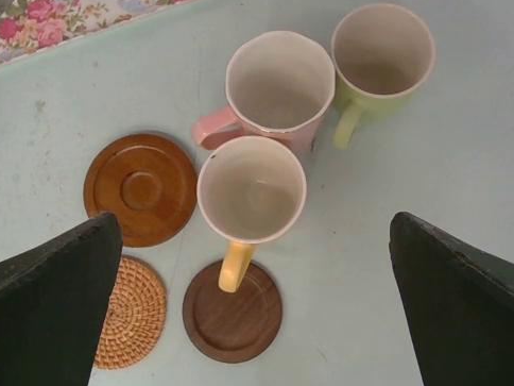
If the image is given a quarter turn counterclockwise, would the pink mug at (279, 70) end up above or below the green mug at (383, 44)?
below

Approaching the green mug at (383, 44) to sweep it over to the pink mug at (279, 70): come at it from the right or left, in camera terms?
right

